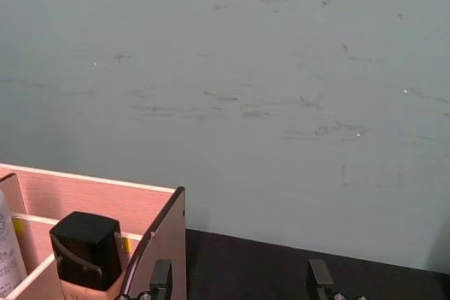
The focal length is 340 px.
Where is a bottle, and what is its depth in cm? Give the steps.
Position in the image: (86, 242)
Edge pixels: (58, 270), (123, 262)
Span in pixels = sqrt((123 - 58)^2 + (270 - 262)^2) = 65 px
Real span ≈ 4.1 cm
Depth = focal length * real span / span in pixels = 340 * 4.1 / 65 = 21.4 cm
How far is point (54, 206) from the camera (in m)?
0.32
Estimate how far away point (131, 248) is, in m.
0.24
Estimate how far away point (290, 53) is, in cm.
34.7
